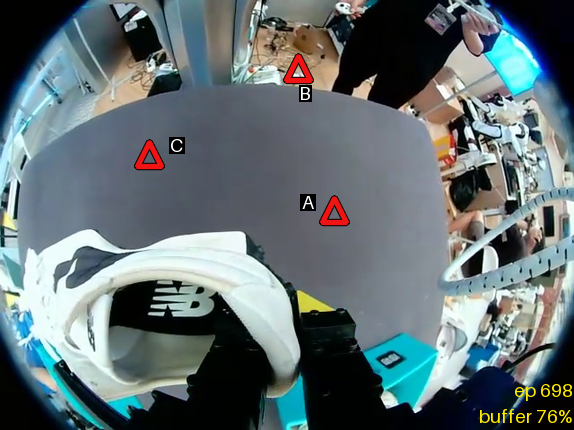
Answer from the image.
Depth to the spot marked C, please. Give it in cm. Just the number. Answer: 28.9
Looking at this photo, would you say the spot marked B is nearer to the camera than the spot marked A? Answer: no
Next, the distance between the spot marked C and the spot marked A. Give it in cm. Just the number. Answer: 38.6
